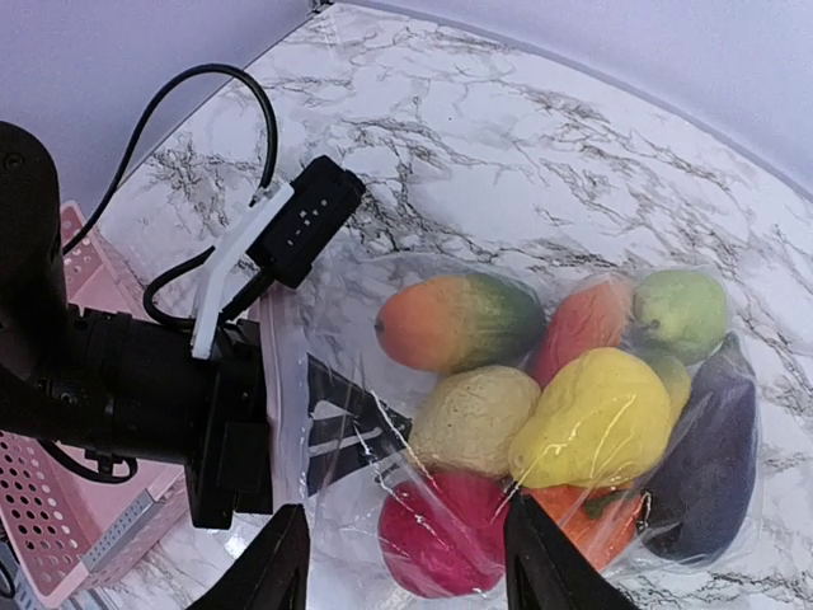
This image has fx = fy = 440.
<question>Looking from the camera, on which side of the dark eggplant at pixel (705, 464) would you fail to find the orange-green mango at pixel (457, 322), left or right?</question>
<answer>right</answer>
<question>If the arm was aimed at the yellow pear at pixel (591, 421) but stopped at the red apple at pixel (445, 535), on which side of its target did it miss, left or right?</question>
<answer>left</answer>
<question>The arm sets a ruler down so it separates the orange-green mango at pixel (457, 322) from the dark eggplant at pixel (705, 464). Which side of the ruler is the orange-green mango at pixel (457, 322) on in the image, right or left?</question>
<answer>left</answer>
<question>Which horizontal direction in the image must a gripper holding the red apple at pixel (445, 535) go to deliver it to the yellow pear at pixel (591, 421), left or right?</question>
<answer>right</answer>
